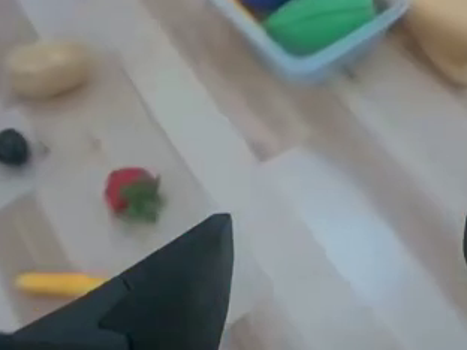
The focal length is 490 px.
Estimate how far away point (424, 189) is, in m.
0.342
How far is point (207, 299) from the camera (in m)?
0.085
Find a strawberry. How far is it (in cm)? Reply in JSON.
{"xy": [133, 198], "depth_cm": 30.6}
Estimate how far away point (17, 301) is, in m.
0.296
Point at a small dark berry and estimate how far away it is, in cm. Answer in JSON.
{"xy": [8, 144], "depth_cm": 32.7}
